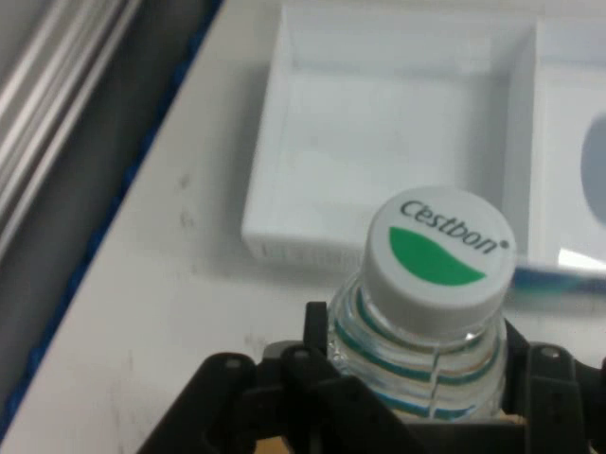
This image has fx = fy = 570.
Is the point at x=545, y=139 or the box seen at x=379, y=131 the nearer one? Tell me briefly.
I'd say the point at x=545, y=139.
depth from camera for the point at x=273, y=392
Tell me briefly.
Estimated at 0.126 m.
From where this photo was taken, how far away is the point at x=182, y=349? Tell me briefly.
Approximately 0.451 m.
